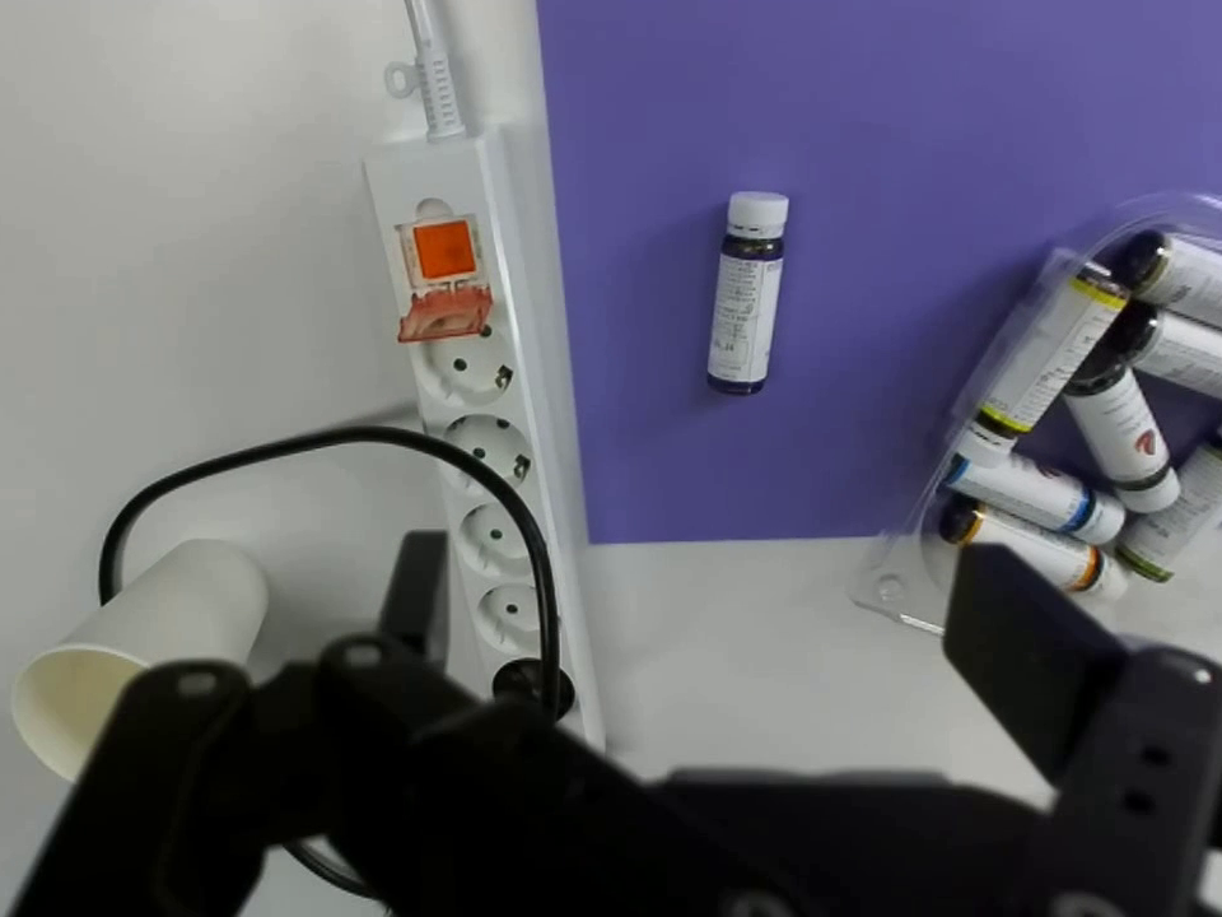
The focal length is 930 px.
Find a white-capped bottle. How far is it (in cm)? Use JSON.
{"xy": [1081, 310], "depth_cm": 32.6}
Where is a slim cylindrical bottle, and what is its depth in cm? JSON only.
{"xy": [1025, 488], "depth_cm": 38.0}
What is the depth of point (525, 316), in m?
0.389
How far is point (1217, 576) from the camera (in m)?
0.418
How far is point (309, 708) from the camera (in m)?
0.112
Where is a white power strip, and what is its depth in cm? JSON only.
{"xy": [437, 182], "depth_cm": 34.5}
